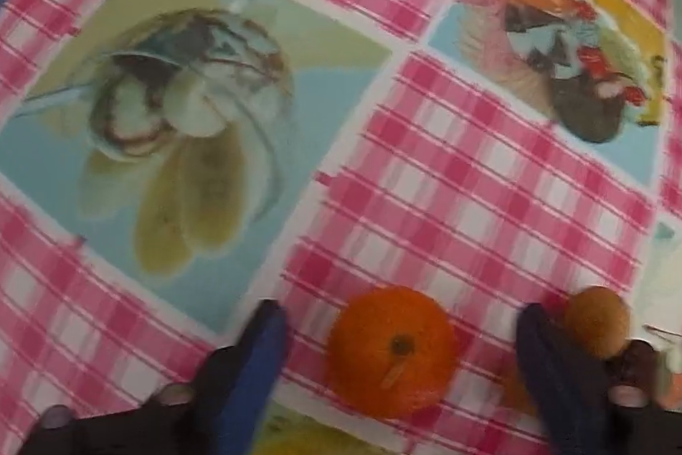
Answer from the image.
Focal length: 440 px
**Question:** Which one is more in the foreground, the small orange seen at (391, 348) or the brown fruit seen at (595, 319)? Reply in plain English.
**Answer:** In the comparison between the small orange seen at (391, 348) and the brown fruit seen at (595, 319), the closer to the camera is the small orange.

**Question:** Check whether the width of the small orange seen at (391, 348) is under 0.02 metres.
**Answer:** no

